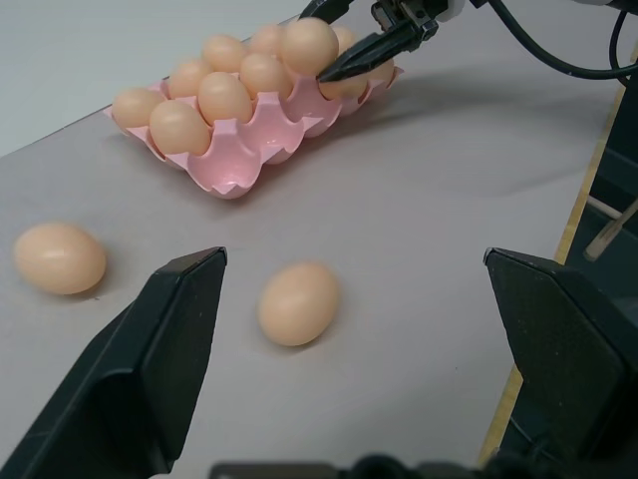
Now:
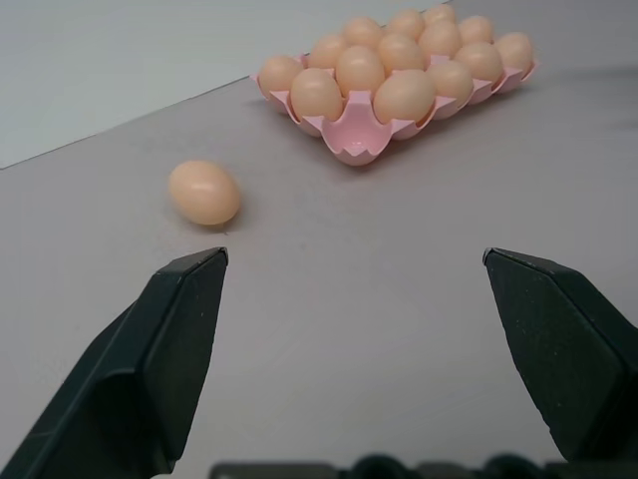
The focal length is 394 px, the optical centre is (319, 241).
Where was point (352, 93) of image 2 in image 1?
[217, 122]
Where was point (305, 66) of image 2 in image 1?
[165, 94]
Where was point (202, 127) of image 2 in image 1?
[57, 172]
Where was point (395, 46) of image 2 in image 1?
[257, 67]
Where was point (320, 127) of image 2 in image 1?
[186, 165]
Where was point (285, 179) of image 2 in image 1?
[158, 223]
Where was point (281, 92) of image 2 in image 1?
[139, 128]
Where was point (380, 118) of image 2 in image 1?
[250, 145]
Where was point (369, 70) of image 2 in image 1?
[232, 96]
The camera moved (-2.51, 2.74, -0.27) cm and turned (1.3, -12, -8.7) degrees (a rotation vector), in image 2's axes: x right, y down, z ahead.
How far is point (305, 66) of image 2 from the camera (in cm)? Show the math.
In image 1: (165, 94)
Lens distortion: small
Corrected for the turn = (165, 94) rotated by (-1.3, 12, 8.7) degrees = (276, 97)
Disparity in y = 97 - 66 = 31 px
Pixels from centre = 97 - 241 = -144 px
Depth = (focal length × move down - pixels from centre × move ahead) / disparity = (394 × 2.74 - (-144) × (-0.27)) / 31 = (1079.56 - 38.88) / 31 = 1040.68 / 31 = 33.6 cm
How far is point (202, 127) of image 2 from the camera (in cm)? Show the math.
In image 1: (57, 172)
Lens distortion: small
Corrected for the turn = (57, 172) rotated by (-1.3, 12, 8.7) degrees = (174, 159)
Disparity in y = 159 - 127 = 32 px
Pixels from centre = 159 - 241 = -82 px
Depth = (focal length × move down - pixels from centre × move ahead) / disparity = (394 × 2.74 - (-82) × (-0.27)) / 32 = (1079.56 - 22.14) / 32 = 1057.42 / 32 = 33.0 cm
